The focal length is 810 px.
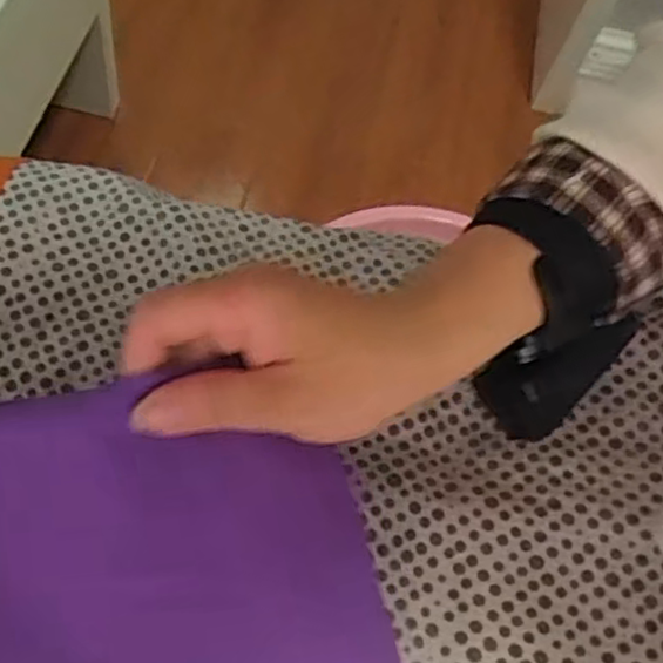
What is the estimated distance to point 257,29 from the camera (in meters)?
1.451

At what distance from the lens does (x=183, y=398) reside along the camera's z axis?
27.0 cm

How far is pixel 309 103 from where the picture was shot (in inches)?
58.71

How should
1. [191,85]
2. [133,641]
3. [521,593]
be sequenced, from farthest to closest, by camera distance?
[191,85] > [521,593] > [133,641]

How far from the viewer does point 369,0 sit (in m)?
1.570

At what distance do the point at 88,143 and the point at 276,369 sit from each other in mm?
1130

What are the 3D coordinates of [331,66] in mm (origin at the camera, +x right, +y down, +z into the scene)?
(-1, -500, 1508)

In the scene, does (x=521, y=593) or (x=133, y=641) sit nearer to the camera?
(x=133, y=641)

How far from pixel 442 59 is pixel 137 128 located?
0.632m

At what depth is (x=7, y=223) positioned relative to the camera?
14.47 inches

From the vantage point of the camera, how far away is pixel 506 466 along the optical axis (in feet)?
1.188

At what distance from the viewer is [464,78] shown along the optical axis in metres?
1.607

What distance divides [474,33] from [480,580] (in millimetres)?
1466

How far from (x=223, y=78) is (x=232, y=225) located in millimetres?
1071

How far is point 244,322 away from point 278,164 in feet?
4.136

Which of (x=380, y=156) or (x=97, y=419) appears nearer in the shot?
(x=97, y=419)

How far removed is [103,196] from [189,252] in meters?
0.055

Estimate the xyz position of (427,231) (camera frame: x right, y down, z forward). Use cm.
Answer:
(12.0, -12.8, 104.6)

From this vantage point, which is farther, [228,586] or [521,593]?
[521,593]

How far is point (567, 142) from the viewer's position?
308 millimetres

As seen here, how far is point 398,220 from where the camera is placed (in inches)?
41.14

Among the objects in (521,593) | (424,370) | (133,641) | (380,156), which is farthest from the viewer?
(380,156)

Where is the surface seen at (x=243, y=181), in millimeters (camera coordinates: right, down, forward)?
(-162, -276, 1465)
